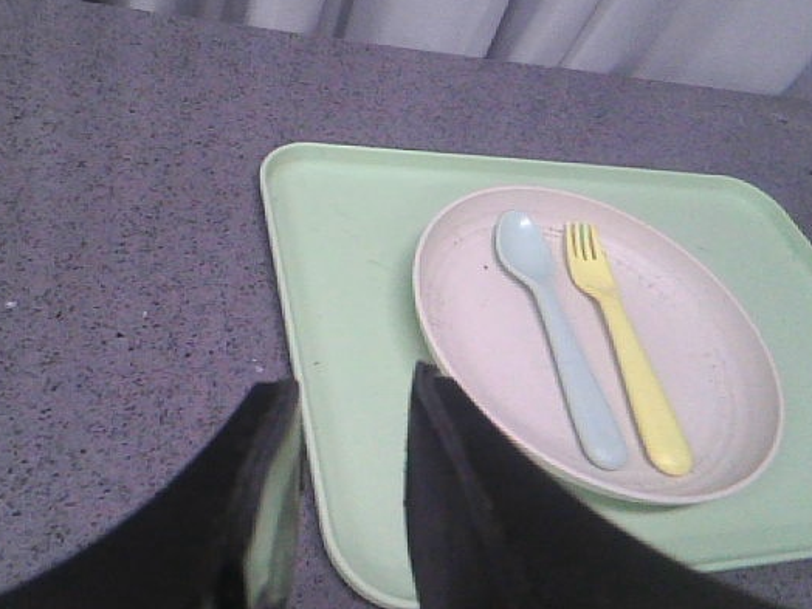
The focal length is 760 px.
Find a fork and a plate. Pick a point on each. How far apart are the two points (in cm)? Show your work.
Fork: at (665, 442), depth ≈ 37.0 cm
Plate: at (479, 318), depth ≈ 40.0 cm
Offset in the image plane ≈ 10.2 cm
Depth offset = 40.0 - 37.0 = 3.0 cm
Total distance = √(offset in the image plane² + depth offset²) = √(10.2² + 3.0²) = 10.6 cm
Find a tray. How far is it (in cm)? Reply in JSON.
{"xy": [347, 209], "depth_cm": 43.7}
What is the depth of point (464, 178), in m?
0.485
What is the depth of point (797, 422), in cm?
41.7
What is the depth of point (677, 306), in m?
0.441
